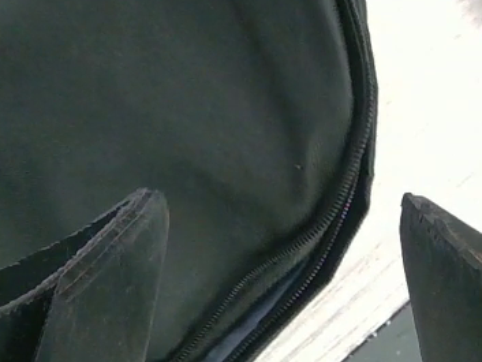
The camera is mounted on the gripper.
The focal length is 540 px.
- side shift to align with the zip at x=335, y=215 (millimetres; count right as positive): 23
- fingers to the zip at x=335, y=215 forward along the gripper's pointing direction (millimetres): 51
